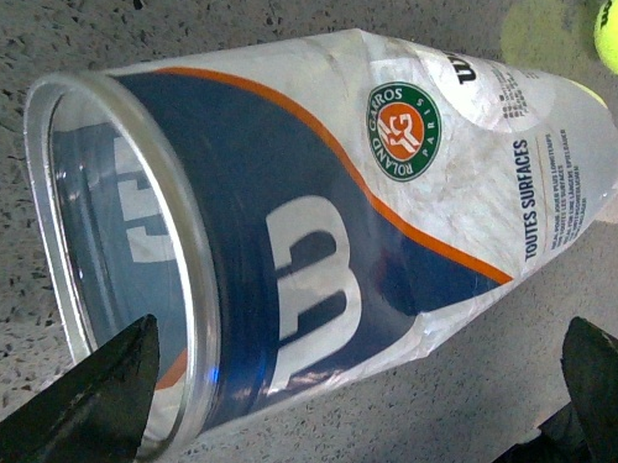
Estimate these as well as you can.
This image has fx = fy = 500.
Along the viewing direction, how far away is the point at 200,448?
170 mm
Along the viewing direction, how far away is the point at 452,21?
229 mm
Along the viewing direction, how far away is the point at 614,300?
464 mm
